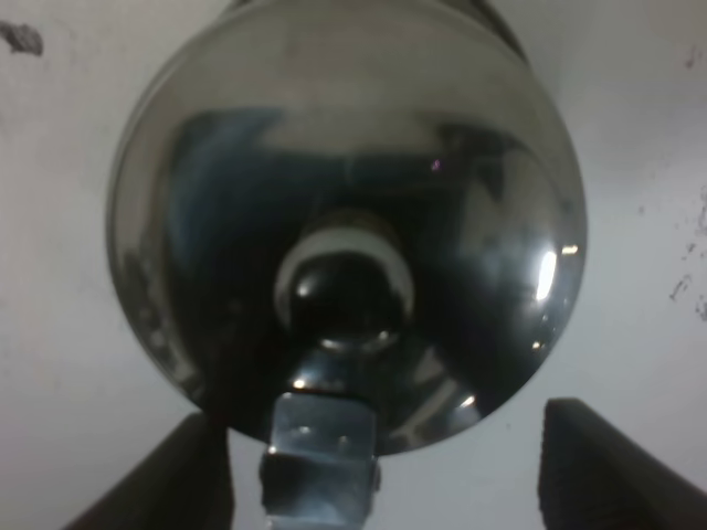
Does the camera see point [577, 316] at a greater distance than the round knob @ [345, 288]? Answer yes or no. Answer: Yes
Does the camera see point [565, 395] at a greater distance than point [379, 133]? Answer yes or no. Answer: Yes
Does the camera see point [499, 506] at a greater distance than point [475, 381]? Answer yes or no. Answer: Yes
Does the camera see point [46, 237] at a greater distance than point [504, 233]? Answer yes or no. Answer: Yes
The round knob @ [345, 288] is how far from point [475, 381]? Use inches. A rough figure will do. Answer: I get 1 inch.
